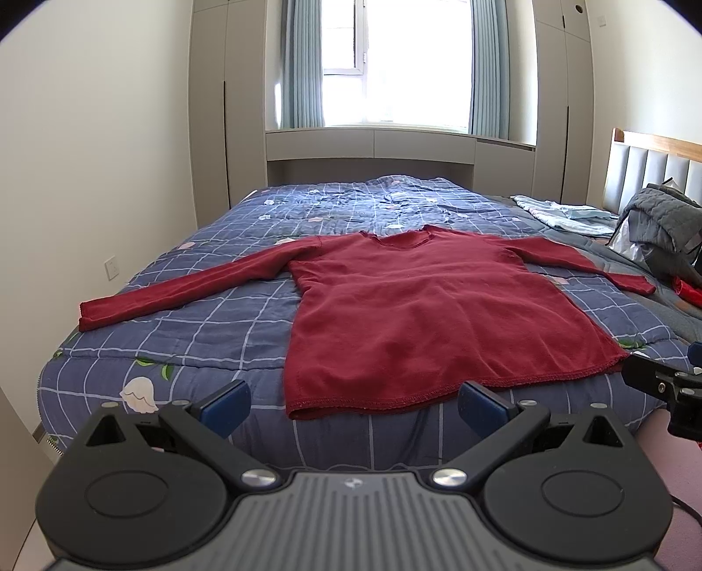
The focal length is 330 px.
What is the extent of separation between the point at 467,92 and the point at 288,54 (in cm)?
146.5

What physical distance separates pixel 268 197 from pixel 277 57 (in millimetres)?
1538

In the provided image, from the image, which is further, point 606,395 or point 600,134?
point 600,134

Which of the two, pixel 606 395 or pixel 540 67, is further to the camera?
pixel 540 67

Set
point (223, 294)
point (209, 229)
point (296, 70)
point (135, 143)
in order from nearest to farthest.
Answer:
point (223, 294) < point (209, 229) < point (135, 143) < point (296, 70)

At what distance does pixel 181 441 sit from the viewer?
73 mm

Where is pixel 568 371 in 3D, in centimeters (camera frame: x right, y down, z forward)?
(22.2, 7.0, 28.1)

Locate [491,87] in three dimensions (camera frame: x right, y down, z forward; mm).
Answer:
(1109, -1766, 2040)

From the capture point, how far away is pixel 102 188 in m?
1.09

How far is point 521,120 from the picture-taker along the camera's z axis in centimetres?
201.2

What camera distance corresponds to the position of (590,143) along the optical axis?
1798mm

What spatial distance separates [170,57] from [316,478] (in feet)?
7.60

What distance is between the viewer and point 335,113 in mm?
2291

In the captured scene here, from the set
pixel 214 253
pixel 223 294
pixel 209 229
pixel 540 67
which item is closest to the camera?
pixel 223 294

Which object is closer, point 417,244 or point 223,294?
point 223,294

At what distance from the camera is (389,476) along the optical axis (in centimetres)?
6.1

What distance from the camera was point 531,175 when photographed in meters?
1.97

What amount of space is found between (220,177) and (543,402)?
223.7 centimetres

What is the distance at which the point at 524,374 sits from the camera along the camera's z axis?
11.09 inches

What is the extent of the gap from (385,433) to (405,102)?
2660mm

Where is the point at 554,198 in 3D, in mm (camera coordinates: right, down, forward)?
(1511, -804, 2034)

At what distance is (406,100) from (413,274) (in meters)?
2.37

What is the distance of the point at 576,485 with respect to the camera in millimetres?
48
